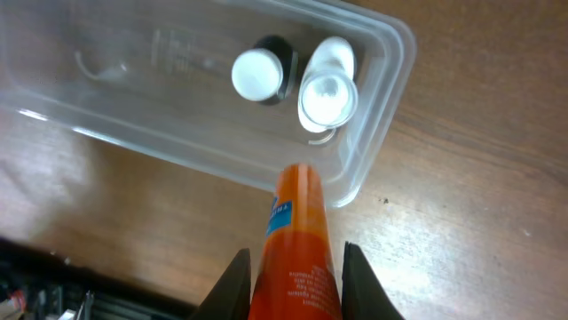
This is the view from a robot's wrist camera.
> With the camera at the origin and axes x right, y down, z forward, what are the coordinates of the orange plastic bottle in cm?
[0.4, 3.6, 7.6]
